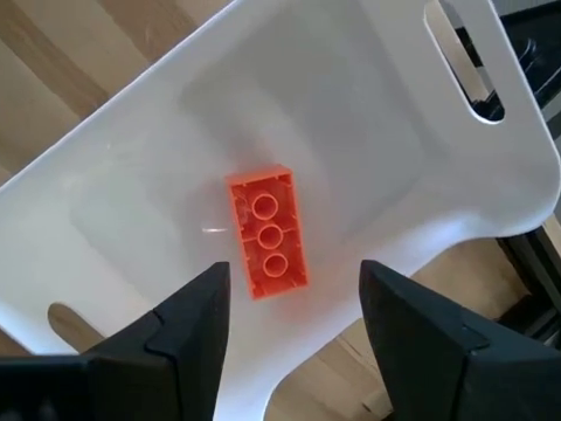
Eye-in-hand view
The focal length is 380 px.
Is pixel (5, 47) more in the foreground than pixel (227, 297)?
no
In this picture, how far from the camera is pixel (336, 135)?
21.1 cm
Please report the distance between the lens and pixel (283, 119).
20.2 cm
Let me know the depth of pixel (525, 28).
21.9 cm
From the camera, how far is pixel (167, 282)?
21.1 cm
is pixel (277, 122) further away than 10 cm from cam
yes
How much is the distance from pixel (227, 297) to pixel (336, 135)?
13.8 cm
